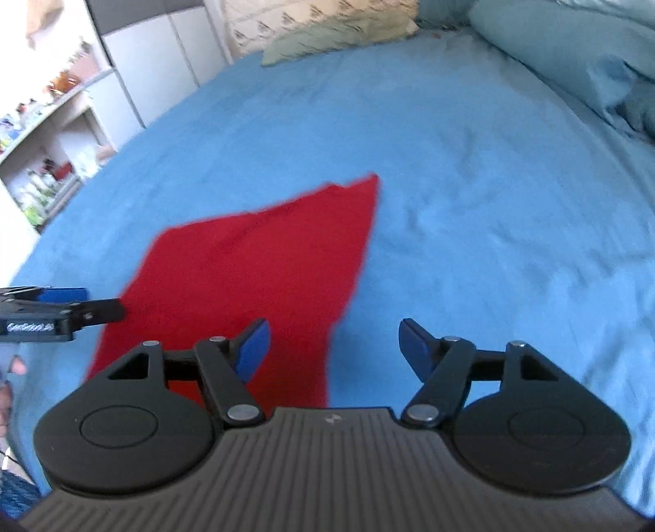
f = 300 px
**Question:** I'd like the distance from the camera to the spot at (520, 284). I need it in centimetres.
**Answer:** 18.3 centimetres

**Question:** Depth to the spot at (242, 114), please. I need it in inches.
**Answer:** 23.6 inches

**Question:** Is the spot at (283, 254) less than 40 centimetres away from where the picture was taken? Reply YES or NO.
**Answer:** YES

